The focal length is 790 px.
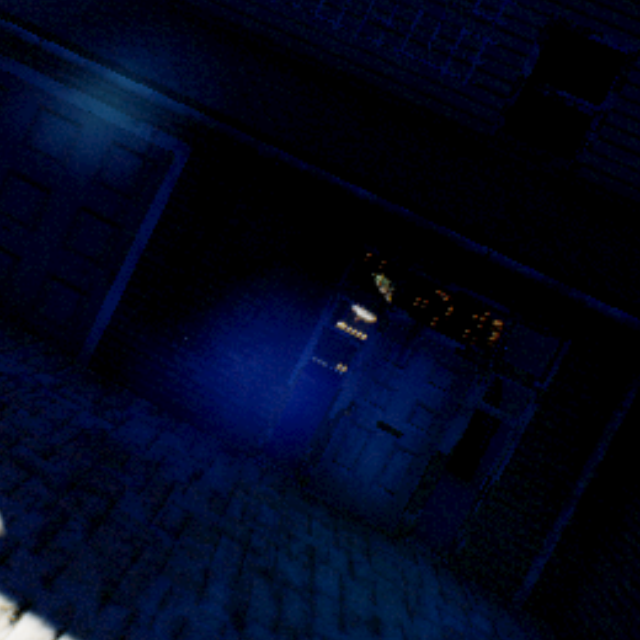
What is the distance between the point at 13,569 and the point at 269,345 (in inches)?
192

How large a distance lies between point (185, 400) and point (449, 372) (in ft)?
10.1

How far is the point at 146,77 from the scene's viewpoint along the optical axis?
7.87m

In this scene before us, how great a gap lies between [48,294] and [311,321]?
3.26 metres

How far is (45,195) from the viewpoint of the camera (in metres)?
9.31

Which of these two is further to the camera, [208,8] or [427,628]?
[208,8]

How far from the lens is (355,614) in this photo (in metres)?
7.13

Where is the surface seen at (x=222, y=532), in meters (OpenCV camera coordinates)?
(-0.91, 1.83, 7.17)

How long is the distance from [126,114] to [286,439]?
4.94 metres

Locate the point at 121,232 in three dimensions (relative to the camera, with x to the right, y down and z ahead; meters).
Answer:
(-2.46, -1.08, 9.35)

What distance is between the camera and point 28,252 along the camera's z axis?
30.8ft

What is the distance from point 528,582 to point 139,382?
4.81 meters

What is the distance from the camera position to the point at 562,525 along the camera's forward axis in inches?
373

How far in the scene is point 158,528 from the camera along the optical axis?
21.5 ft

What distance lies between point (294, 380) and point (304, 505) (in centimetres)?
140

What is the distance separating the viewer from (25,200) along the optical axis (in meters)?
9.31

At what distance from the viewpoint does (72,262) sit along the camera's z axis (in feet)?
30.8

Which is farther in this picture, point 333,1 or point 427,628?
point 333,1

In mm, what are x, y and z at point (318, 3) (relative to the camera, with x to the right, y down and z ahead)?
(-41, -3734, 9008)

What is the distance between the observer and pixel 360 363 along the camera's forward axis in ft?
30.9
